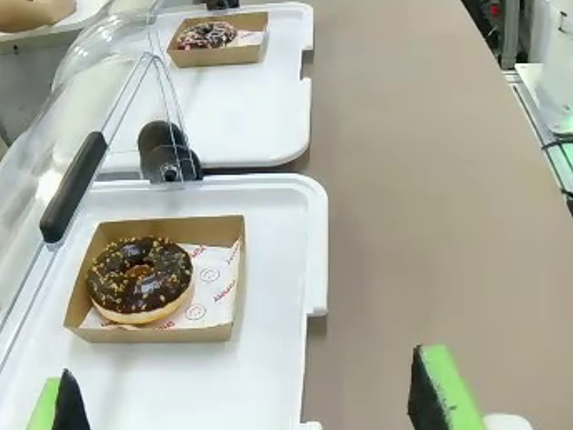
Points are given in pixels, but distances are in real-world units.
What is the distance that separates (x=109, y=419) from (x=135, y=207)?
0.240 metres

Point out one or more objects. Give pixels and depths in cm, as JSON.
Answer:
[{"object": "nut-crumb donut", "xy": [139, 275], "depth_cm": 50.1}]

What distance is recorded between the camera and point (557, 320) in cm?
48.0

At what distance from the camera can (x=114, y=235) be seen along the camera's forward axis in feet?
1.824

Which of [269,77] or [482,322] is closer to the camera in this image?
[482,322]

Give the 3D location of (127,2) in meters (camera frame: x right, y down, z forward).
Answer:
(-0.172, -0.236, 0.625)

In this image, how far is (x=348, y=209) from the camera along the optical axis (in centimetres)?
60.6

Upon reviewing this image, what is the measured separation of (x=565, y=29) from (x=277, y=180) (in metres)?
0.597

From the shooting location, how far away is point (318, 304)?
1.579ft

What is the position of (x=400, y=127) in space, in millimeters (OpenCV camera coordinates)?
(138, -103, 712)

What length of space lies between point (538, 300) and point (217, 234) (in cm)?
30.0

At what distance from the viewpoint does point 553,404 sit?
42.1cm

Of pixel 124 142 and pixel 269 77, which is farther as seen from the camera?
pixel 269 77

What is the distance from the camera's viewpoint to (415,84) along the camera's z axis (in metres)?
0.788

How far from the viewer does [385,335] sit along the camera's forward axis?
0.484 meters

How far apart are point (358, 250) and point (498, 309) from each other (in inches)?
5.53

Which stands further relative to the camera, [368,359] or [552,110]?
[552,110]

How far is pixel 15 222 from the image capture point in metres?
0.339
